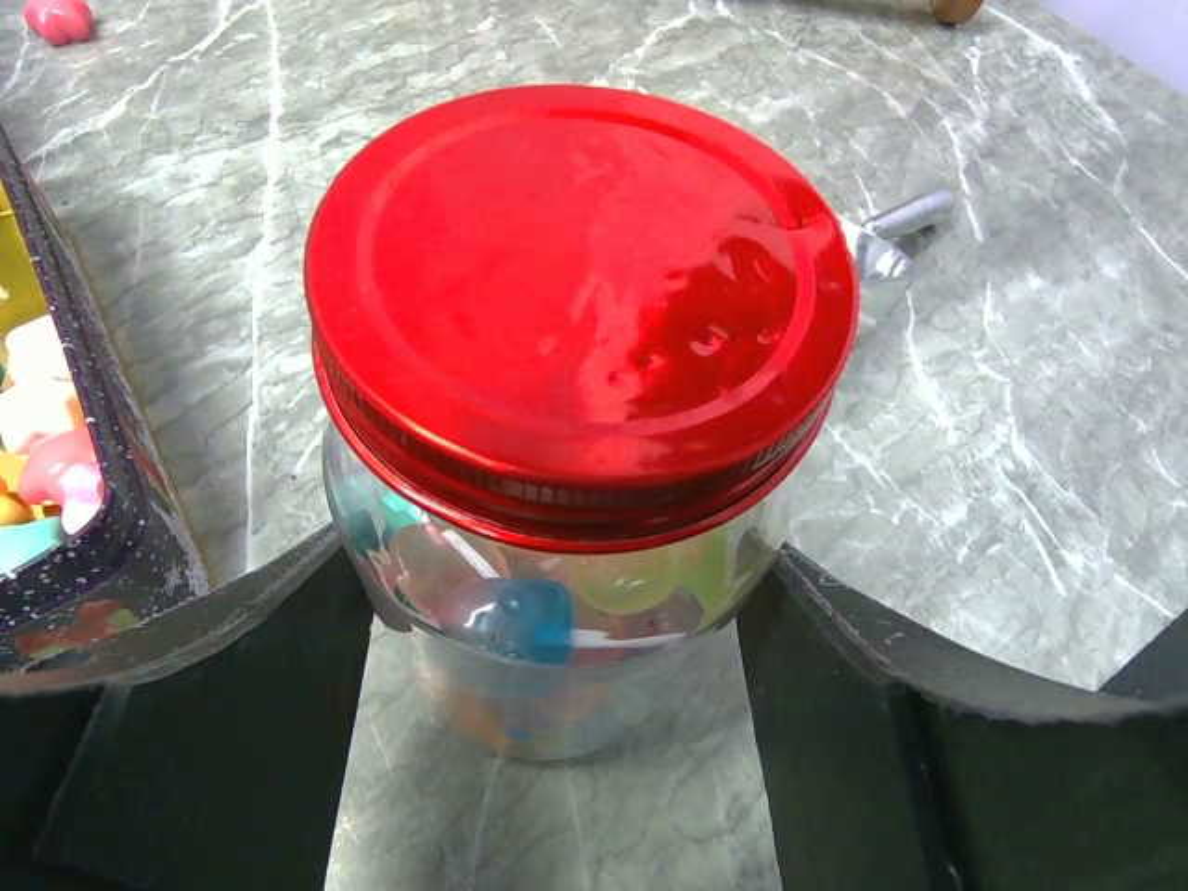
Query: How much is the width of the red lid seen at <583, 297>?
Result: About 2.3 inches, judging by the image.
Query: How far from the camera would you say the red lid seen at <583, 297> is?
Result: Somewhere near 3.1 inches.
